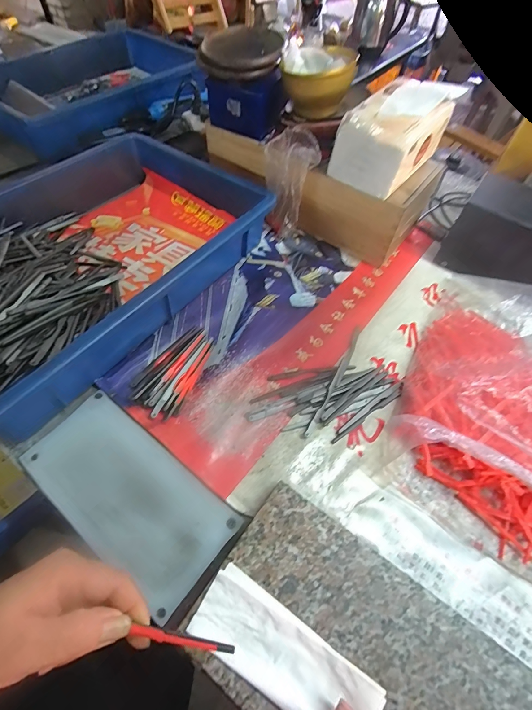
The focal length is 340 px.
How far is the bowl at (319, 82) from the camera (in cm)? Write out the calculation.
Endpoints: (279, 68), (357, 68)
Physical size ≈ 10.2 cm
Size in pixels = 357 - 279 = 78 px
Distance from the camera = focal length · physical size / size in pixels = 340 · 10.2 / 78 = 44.5 cm
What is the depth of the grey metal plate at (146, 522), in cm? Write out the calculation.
Endpoints: (64, 417), (204, 575)
Physical size ≈ 18.9 cm
Size in pixels = √((204 - 64)² + (575 - 417)²) = 211 px
Distance from the camera = focal length · physical size / size in pixels = 340 · 18.9 / 211 = 30.5 cm
